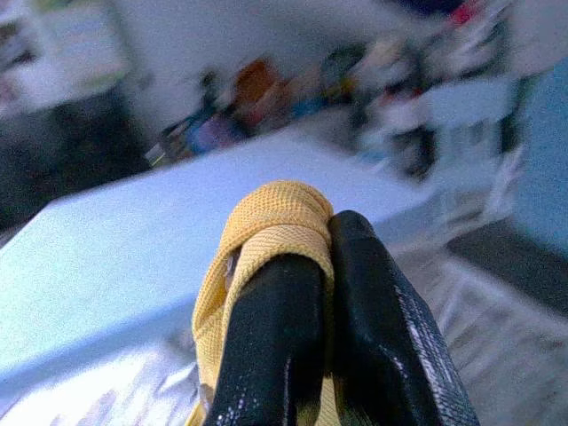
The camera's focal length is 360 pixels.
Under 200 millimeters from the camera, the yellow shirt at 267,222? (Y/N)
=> Y.
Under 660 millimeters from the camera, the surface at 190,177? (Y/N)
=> N.
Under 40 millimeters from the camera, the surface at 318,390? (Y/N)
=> N.
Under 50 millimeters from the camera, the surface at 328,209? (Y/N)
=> N.
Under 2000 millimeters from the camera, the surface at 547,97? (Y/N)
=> Y.
